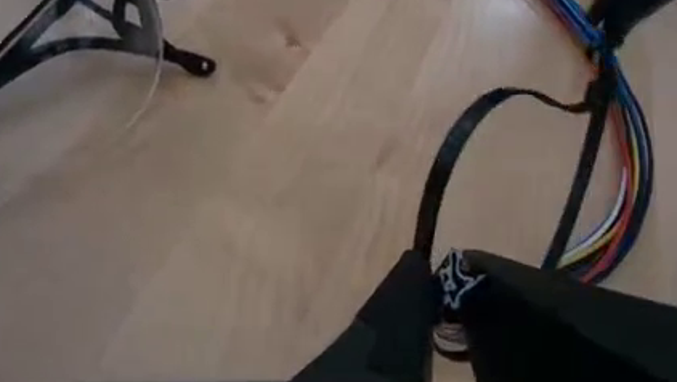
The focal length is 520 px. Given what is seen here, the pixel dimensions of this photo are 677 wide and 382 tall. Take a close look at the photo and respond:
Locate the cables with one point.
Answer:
(623, 153)

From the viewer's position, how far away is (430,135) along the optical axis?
21.1 centimetres

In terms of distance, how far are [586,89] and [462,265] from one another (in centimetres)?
21.2

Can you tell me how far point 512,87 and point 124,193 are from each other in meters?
0.18

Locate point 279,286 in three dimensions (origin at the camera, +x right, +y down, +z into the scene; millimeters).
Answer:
(-17, 28, 159)

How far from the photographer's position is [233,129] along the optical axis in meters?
0.18

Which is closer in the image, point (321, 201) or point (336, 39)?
point (321, 201)

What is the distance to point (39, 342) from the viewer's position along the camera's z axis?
5.32 inches

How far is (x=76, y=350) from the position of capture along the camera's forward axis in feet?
0.45

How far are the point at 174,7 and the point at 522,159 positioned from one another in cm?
15.5

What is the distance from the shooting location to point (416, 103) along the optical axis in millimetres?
219

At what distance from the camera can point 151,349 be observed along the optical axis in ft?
0.46

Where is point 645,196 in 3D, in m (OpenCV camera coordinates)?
(0.146, 0.003, 0.231)

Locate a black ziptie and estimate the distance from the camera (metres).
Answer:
(438, 178), 0.194 metres

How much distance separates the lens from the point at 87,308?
14.2 centimetres

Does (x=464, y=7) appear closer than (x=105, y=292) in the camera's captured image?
No

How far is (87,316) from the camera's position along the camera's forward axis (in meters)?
0.14

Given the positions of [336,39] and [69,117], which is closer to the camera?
[69,117]

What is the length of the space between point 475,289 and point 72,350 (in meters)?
0.10
